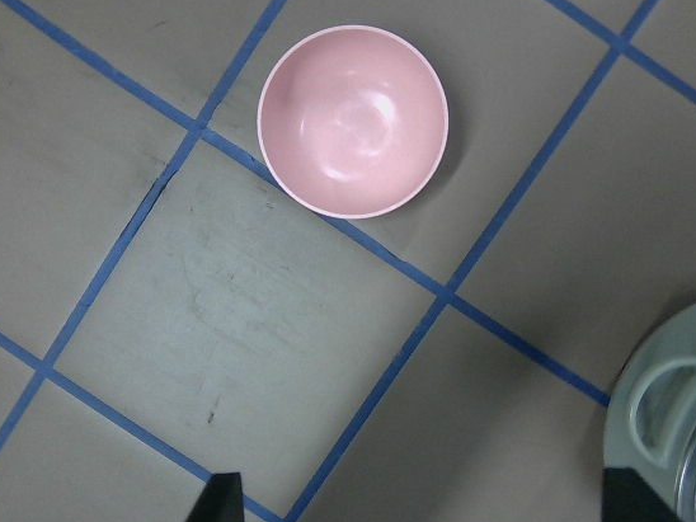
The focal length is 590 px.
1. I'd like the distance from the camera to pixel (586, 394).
About 46.6 cm.
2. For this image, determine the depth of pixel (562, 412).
About 46.8 cm.
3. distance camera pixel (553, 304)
About 46.4 cm.
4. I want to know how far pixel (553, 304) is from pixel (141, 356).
About 33.8 cm.
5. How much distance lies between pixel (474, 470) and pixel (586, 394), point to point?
About 11.0 cm.
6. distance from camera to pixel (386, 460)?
About 48.0 cm.
